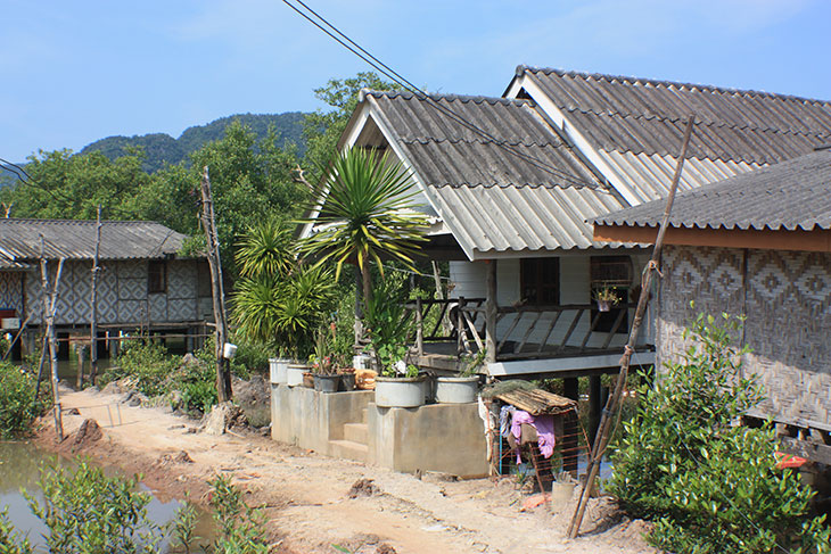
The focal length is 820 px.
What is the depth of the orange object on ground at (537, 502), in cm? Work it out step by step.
Edge pixels: (520, 505), (551, 499)
Physical size: about 36.2 cm
Apparent size = sqrt((551 - 520)^2 + (505 - 499)^2) = 32 px
Depth = focal length * physical size / apparent size = 820 * 36.2 / 32 = 927.6 cm
